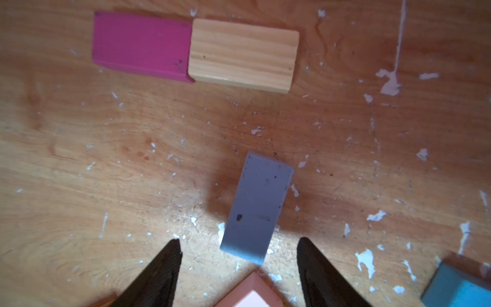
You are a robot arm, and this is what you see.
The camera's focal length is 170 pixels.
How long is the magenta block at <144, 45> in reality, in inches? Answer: Around 2.4 in long.
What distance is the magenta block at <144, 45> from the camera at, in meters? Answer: Close to 0.102 m.
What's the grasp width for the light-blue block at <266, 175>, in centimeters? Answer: Approximately 2.8 cm.
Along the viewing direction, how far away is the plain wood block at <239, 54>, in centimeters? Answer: 9.7 cm, roughly.
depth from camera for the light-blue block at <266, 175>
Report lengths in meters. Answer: Estimated at 0.101 m.
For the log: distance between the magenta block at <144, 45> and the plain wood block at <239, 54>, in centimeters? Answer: It's about 5.8 cm.
